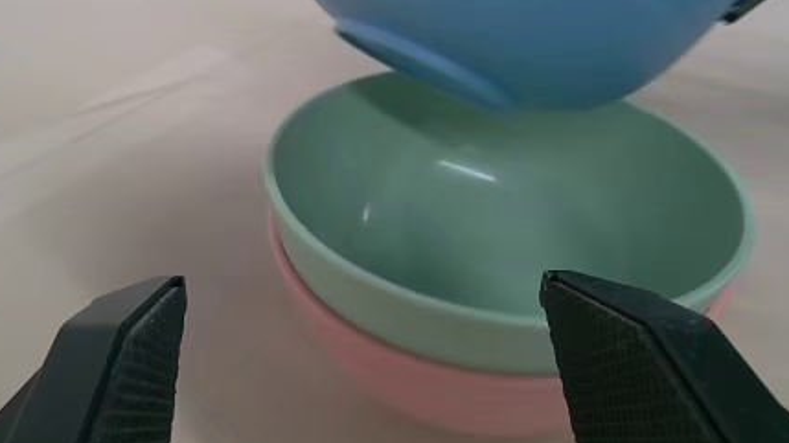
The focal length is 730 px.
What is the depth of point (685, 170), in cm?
22.7
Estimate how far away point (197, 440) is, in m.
0.220
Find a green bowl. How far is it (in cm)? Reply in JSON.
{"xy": [427, 208], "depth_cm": 27.1}
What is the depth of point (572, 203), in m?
0.261
